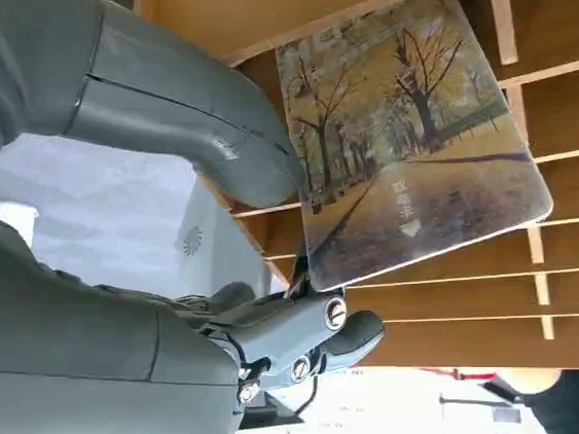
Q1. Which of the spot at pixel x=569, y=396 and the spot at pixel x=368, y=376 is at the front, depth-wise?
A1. The spot at pixel x=569, y=396.

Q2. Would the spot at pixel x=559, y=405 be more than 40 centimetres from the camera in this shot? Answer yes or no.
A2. Yes.

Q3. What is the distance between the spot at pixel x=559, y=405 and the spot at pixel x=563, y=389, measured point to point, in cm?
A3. 2.7 centimetres.

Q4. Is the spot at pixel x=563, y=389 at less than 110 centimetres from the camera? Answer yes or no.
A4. Yes.

